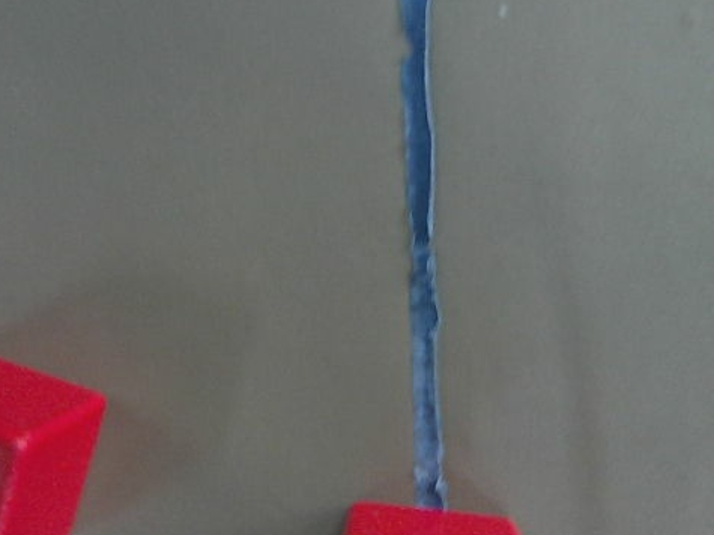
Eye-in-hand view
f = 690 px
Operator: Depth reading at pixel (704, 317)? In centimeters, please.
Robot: 20.9
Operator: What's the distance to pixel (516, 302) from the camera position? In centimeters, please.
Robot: 21.1
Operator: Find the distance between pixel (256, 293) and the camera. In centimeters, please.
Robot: 21.5
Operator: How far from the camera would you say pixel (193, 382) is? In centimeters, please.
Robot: 21.8
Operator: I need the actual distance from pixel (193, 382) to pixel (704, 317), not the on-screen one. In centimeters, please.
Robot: 15.5
